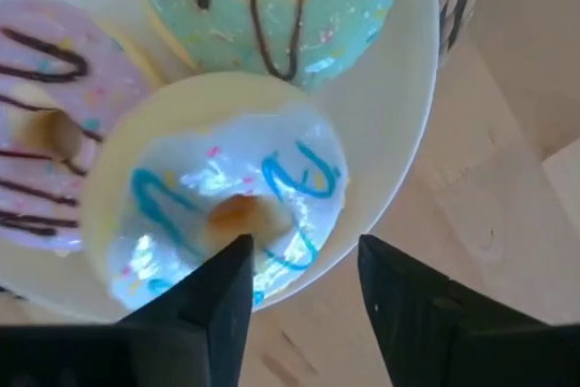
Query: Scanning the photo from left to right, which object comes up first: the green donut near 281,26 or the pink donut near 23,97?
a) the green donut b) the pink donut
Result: b) the pink donut
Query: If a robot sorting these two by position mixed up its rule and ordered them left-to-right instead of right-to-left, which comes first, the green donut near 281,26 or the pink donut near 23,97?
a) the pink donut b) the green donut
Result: a) the pink donut
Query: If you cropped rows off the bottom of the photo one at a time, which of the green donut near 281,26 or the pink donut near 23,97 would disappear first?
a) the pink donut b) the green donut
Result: a) the pink donut
